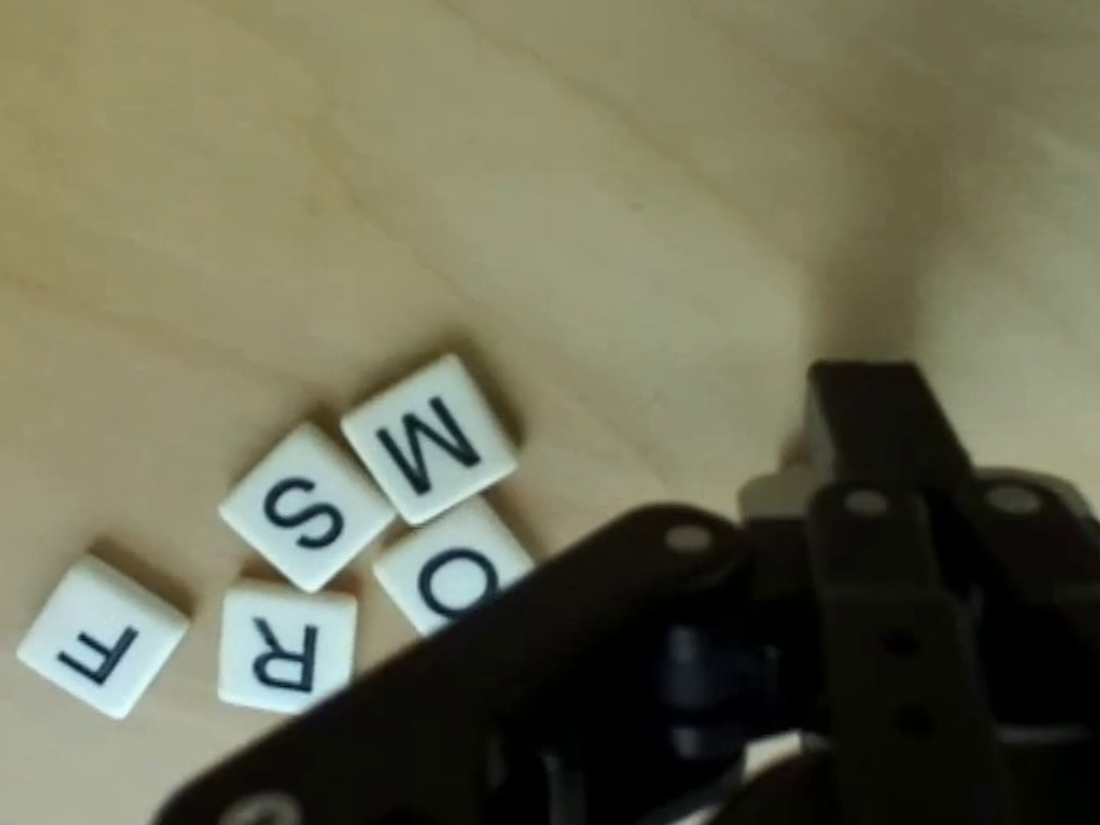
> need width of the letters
About 1.9 cm
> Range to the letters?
About 17.5 cm
